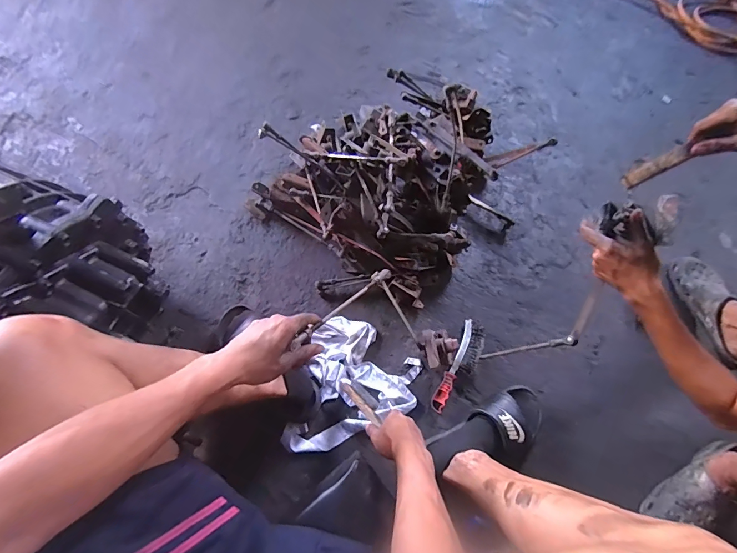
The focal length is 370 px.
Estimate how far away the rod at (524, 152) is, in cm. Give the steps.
Endpoints: (487, 163), (557, 143)
True span ~ 19.8 cm
Span in pixels = sqrt((557 - 487)**2 + (163 - 143)**2) = 73 px
Depth = focal length * true span / span in pixels = 370 * 19.8 / 73 = 100.4 cm
